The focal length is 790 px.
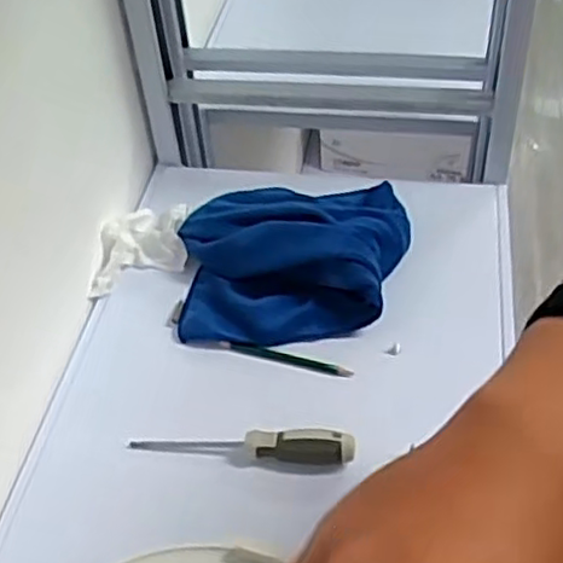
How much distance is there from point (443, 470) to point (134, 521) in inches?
17.15

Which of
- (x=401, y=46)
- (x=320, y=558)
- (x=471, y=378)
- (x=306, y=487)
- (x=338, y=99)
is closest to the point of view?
(x=320, y=558)

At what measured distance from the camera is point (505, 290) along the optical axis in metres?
0.819

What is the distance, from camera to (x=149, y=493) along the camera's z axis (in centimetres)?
68.2

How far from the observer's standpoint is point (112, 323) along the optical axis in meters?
0.787

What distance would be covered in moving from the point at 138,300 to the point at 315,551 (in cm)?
54.6

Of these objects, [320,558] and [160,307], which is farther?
[160,307]

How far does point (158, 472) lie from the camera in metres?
0.687

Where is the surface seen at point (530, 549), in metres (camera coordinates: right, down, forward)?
(0.089, 0.095, 0.296)

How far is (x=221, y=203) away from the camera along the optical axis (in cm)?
84.9

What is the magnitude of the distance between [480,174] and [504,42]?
0.522 feet

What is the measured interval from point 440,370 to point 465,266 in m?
0.142

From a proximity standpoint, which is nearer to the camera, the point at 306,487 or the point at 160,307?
the point at 306,487

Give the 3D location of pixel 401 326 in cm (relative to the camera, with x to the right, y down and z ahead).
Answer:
(11.3, 4.2, 75.9)

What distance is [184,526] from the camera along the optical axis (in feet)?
2.160

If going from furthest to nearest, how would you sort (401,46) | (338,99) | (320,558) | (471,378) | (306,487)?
1. (401,46)
2. (338,99)
3. (471,378)
4. (306,487)
5. (320,558)

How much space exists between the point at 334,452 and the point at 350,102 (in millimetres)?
427

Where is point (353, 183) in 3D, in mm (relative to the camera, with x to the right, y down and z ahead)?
(210, -290, 2324)

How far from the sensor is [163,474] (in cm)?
68.5

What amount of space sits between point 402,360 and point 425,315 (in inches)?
2.20

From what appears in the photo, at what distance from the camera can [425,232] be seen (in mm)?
851

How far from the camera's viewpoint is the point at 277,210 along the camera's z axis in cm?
79.8

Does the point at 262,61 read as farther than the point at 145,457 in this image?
Yes
